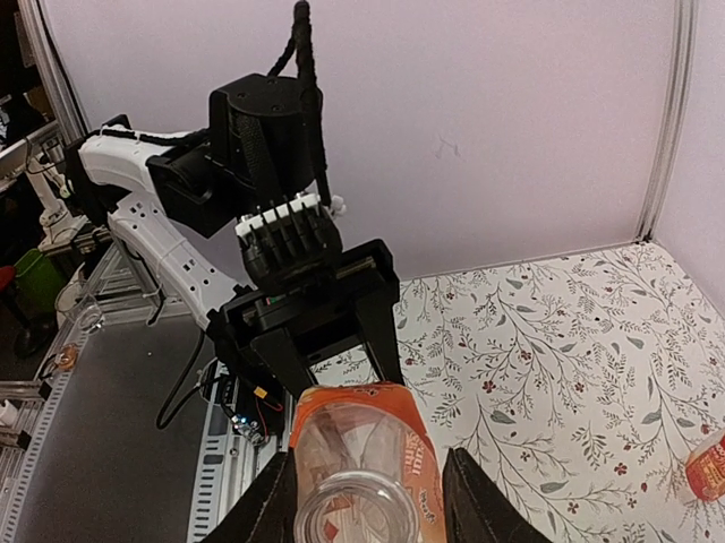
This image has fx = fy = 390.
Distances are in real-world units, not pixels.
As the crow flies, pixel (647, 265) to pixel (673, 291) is 77 millimeters.
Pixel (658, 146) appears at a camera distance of 569 millimeters.
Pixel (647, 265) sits 589 millimeters from the camera.
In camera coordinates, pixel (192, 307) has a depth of 424 millimeters.
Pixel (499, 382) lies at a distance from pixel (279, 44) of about 542 millimeters.
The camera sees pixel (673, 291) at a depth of 530 millimeters.
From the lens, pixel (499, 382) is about 475 millimeters away.
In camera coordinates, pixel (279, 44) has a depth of 455 millimeters.
